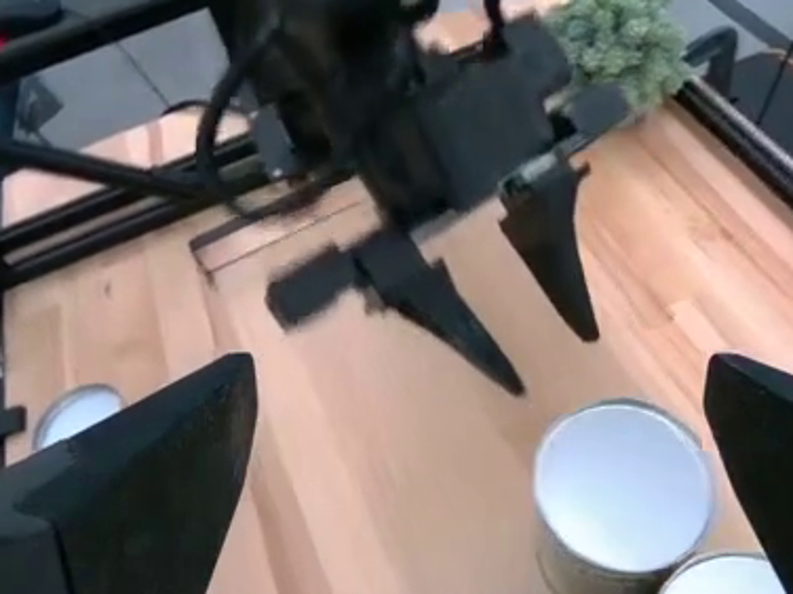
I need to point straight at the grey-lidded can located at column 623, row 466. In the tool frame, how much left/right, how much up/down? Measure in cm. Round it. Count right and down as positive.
(6, 11)
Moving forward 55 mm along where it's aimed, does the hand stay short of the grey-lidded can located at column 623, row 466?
Yes
